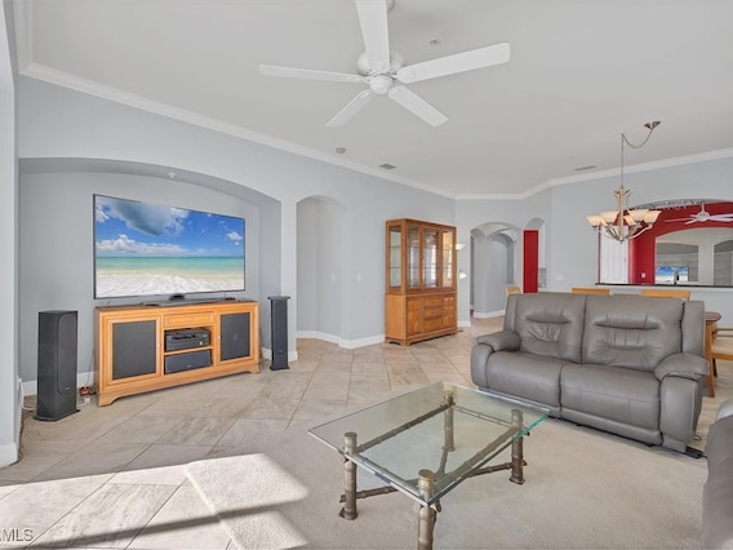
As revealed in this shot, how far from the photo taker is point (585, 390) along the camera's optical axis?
2705 mm

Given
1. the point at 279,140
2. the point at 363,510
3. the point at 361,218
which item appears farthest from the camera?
the point at 361,218

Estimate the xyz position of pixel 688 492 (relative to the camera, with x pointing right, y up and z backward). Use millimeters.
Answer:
(1704, -1155, -1989)

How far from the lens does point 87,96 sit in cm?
312

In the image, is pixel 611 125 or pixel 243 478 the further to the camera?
pixel 611 125

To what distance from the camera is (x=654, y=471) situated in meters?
2.19

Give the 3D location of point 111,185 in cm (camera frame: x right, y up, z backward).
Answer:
(-264, 93, -370)

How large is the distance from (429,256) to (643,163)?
11.4ft

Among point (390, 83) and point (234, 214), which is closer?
point (390, 83)

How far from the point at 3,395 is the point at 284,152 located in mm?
3544

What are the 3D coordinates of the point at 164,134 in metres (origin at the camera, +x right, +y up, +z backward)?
(-2.03, 1.40, -3.60)

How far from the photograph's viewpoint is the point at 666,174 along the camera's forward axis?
18.4 ft

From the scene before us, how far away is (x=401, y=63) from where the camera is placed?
2.42 meters

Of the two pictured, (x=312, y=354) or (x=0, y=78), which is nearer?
(x=0, y=78)

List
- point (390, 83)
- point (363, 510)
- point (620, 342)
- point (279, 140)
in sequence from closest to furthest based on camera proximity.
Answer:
point (363, 510) < point (390, 83) < point (620, 342) < point (279, 140)

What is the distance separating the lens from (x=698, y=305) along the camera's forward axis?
2.84m

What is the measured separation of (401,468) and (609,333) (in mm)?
2467

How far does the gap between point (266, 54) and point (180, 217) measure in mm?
2122

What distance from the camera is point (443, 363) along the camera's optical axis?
4789 millimetres

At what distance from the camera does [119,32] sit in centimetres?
248

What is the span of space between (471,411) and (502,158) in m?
4.14

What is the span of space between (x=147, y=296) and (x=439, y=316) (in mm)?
4496

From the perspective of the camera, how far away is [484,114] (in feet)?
12.6
